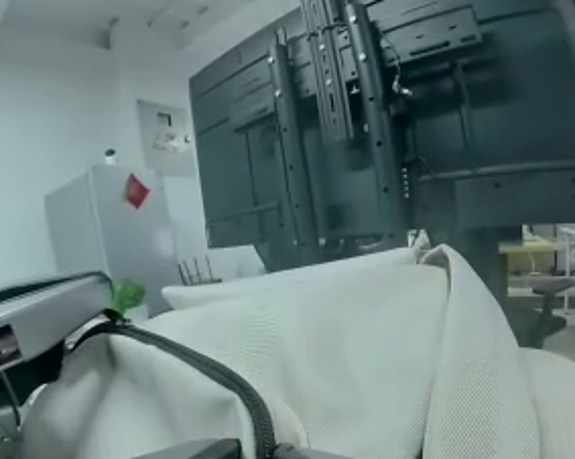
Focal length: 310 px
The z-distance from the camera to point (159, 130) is 226 centimetres.
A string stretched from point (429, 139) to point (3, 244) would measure 214 centimetres.
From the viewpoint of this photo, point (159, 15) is 223 centimetres away.
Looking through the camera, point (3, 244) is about 140 centimetres away.
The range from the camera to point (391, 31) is 62 centimetres.
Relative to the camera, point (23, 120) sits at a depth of 158 centimetres.
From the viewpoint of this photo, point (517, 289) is 264 centimetres away.
